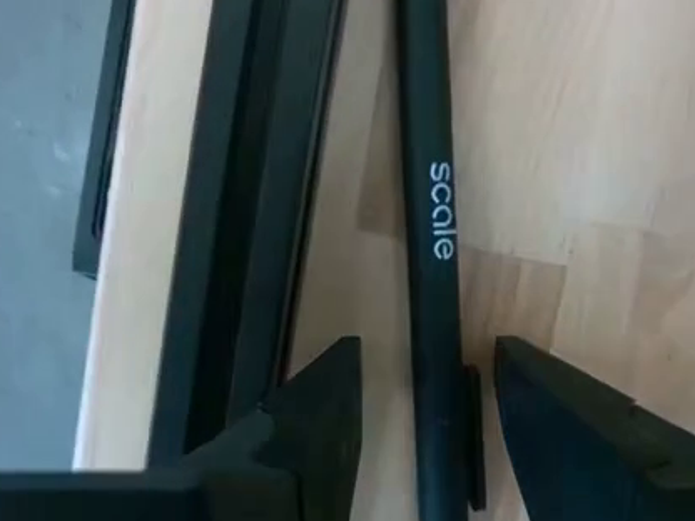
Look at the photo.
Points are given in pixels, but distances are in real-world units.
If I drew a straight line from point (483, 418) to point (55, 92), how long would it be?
Around 1157mm, point to point.

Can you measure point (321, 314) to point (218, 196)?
About 32mm.

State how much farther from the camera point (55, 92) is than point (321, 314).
Point (55, 92) is 938mm farther back.

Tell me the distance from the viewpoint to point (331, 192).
The camera is 113mm from point (331, 192).

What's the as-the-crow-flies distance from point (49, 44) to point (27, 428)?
Best guess: 737mm.

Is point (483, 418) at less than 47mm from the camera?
No

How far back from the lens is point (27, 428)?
The camera is 1078mm from point (27, 428).

